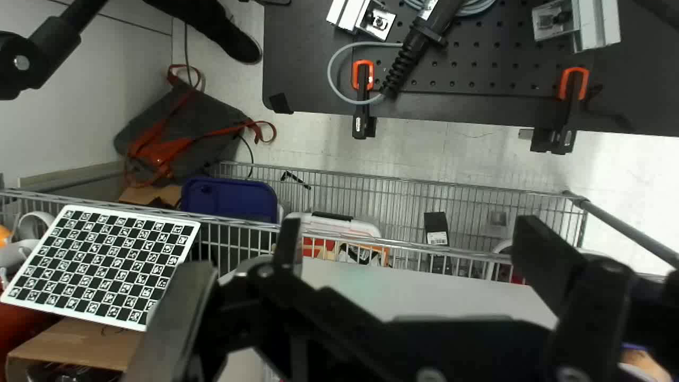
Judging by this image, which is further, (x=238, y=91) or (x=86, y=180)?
(x=238, y=91)

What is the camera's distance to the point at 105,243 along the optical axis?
75.3 cm

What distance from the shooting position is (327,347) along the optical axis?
0.09 metres

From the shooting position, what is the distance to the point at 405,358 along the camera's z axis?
0.07 metres

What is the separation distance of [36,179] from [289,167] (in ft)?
2.54

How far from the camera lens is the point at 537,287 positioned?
14.2 centimetres

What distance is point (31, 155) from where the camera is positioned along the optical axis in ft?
3.50

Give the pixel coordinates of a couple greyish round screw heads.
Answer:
(429, 375)

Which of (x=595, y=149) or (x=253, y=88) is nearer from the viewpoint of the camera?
(x=595, y=149)

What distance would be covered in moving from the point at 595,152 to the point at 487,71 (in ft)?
3.15

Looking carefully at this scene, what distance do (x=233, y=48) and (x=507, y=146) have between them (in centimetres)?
103.5

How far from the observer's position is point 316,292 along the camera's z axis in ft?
0.32

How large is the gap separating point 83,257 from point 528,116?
31.77 inches

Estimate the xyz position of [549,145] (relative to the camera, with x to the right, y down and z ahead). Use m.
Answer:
(0.289, -0.065, 0.540)

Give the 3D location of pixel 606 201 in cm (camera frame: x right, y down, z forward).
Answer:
(87.8, 2.9, 128.9)

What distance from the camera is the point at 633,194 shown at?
1.27 metres

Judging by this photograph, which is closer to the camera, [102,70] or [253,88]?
[102,70]

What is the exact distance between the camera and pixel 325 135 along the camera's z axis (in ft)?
4.80
